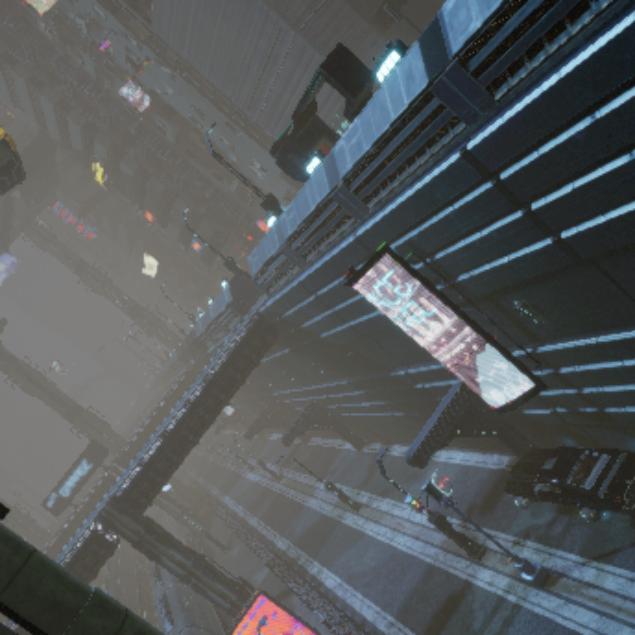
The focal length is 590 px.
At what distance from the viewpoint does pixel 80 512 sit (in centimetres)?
5284

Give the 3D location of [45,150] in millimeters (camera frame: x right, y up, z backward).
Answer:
(-28831, 17171, -61773)

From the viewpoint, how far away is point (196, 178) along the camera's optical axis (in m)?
50.9

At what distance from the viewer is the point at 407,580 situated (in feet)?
82.4

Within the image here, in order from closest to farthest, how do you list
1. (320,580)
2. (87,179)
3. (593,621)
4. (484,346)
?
(593,621), (484,346), (320,580), (87,179)

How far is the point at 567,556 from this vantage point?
19.5m

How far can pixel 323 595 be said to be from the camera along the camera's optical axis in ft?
91.9

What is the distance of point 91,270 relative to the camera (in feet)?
253

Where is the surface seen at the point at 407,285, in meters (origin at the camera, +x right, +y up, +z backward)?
(2.70, 0.87, -19.66)

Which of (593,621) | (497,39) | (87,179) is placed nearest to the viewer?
(497,39)

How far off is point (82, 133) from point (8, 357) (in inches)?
895

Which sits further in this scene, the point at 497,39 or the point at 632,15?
the point at 497,39

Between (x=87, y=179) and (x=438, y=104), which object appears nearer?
(x=438, y=104)

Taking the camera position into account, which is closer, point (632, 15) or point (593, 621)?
point (632, 15)

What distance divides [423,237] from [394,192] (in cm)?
143

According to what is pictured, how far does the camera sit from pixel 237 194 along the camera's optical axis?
177ft

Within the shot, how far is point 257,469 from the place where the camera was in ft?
193

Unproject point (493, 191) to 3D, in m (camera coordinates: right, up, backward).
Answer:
(3.71, 2.61, -14.01)

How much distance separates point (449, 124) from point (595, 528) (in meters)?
13.7

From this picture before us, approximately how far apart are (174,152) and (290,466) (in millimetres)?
28399

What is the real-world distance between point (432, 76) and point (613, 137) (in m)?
3.88

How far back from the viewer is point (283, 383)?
42.1 m

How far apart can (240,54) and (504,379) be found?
24.3 metres
